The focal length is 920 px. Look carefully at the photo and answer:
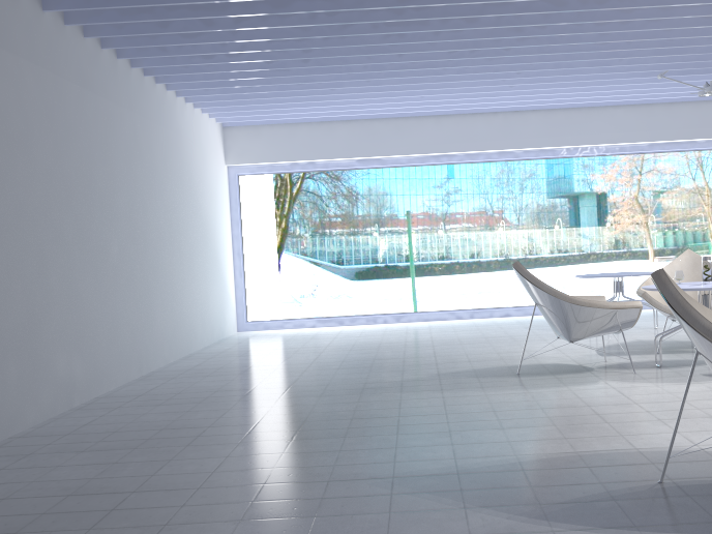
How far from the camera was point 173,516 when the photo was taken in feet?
10.5

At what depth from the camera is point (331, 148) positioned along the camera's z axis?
10954 millimetres

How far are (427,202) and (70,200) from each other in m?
7.21

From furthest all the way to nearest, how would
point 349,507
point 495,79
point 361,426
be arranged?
point 495,79 → point 361,426 → point 349,507

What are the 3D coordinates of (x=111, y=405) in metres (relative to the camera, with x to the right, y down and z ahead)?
(-1.54, 0.87, 5.88)

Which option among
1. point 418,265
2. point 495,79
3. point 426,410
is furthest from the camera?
point 418,265

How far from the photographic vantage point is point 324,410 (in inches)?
203

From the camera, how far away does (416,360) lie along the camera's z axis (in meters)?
7.21

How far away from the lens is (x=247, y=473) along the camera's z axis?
3.76 m

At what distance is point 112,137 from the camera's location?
273 inches

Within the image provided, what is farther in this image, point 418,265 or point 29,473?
point 418,265

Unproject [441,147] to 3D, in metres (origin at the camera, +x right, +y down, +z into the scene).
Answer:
(1.02, -1.42, 10.87)

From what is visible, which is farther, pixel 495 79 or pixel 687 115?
pixel 687 115

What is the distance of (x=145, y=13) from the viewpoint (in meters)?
6.08

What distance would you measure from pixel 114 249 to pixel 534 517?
469 cm

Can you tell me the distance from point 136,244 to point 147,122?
3.82 ft

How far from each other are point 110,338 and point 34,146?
1.65 m

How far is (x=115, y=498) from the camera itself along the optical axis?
3506 millimetres

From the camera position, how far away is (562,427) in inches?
167

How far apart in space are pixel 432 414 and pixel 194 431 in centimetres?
124

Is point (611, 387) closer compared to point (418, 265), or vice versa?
point (611, 387)

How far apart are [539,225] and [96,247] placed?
7491mm

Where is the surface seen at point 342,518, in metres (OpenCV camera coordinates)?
(-0.04, 0.83, 3.02)
